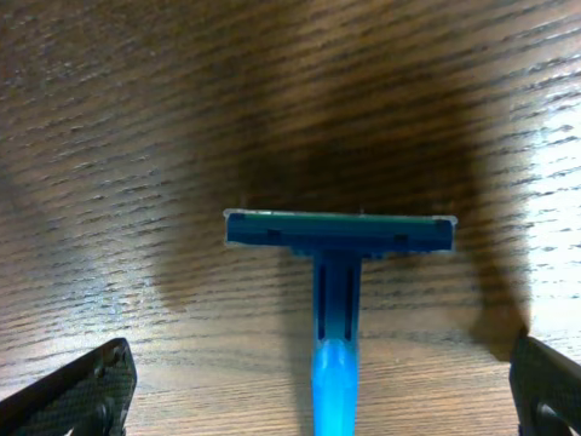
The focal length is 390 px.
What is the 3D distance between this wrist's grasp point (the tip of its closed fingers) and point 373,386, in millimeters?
28

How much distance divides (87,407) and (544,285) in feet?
0.335

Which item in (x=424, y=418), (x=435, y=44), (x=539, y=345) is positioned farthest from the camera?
(x=424, y=418)

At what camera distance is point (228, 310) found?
101mm

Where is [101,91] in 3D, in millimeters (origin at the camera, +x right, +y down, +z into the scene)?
(-35, -23, 74)

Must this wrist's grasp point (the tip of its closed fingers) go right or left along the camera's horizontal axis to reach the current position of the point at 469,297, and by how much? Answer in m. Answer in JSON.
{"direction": "right", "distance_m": 0.036}

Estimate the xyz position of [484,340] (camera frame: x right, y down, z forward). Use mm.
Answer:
(48, 31, 95)

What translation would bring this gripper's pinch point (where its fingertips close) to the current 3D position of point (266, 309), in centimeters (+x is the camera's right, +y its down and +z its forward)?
(-1.1, -1.1, 0.5)

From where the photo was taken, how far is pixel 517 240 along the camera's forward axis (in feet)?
0.258

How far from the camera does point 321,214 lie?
74mm

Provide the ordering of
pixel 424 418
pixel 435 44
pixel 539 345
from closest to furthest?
pixel 435 44 → pixel 539 345 → pixel 424 418

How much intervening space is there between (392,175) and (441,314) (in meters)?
0.040

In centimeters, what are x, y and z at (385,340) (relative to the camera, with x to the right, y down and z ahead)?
(2.5, 3.2, 10.0)

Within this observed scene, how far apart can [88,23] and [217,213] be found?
0.041 m

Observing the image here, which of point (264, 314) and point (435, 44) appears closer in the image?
point (435, 44)

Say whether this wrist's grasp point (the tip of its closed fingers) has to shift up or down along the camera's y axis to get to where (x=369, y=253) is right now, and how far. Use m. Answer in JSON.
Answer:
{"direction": "up", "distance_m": 0.028}

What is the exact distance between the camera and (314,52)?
65mm

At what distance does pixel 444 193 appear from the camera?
0.075 meters

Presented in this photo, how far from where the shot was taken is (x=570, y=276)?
8.1 centimetres

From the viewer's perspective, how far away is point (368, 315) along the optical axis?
0.314 ft

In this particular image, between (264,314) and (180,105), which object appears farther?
(264,314)

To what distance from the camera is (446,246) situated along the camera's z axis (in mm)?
70

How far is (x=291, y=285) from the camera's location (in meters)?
0.094

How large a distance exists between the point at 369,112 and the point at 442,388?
3.21 inches

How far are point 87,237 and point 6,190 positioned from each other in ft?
0.063

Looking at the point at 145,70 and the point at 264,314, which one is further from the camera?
the point at 264,314
